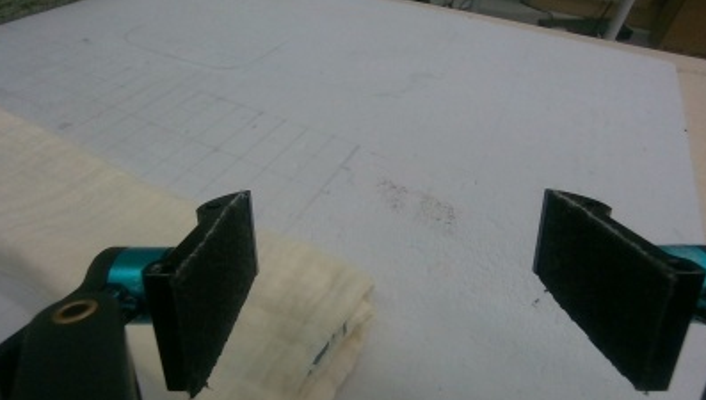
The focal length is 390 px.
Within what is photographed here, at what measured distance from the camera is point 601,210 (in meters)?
0.09

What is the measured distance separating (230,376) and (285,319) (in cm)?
2.7

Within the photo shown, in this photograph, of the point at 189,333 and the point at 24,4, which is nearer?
the point at 189,333

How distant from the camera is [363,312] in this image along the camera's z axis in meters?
0.15

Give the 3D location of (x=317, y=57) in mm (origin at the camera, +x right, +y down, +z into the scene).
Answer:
(-31, -125, 339)

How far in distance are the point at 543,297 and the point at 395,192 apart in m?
0.09

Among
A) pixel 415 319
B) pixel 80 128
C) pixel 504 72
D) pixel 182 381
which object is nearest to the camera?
pixel 182 381

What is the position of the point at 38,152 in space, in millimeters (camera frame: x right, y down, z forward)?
(-175, -27, 214)

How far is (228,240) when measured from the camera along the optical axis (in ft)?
0.29

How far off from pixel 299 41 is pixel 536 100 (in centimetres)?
21.4

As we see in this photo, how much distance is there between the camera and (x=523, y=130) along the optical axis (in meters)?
0.27

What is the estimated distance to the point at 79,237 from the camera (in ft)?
0.55

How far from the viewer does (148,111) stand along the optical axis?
27.4cm

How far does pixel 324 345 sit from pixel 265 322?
0.03 metres

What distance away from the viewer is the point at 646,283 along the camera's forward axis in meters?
0.07

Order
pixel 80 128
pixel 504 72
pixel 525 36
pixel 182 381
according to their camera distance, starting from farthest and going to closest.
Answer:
pixel 525 36 → pixel 504 72 → pixel 80 128 → pixel 182 381

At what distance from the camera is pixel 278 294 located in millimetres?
154

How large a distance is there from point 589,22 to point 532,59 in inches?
83.86

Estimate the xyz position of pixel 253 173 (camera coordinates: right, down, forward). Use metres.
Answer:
(-0.059, -0.016, 0.230)

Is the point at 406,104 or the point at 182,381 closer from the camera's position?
the point at 182,381

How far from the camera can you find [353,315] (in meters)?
0.15

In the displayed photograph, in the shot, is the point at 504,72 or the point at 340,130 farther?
the point at 504,72

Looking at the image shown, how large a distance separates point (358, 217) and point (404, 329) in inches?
2.59
